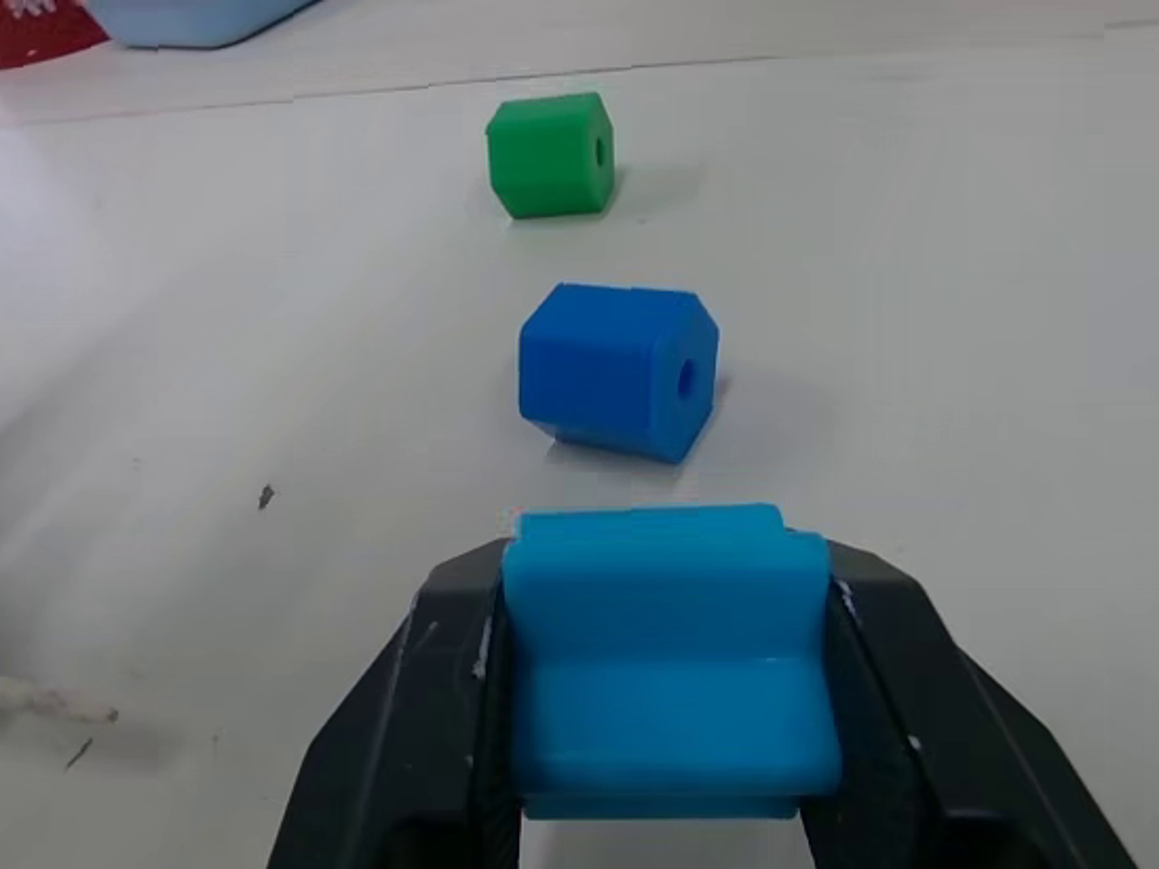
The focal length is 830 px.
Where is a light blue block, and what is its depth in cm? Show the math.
Pixel: (670, 684)
Opposite edges: (664, 511), (678, 814)
Size in pixels = √((678 - 664)² + (814 - 511)²) = 303 px
Actual size ≈ 2.7 cm
Depth = focal length · actual size / size in pixels = 830 · 2.7 / 303 = 7.4 cm
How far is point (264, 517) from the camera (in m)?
0.181
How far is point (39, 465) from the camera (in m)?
0.219
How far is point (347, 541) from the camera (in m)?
0.169
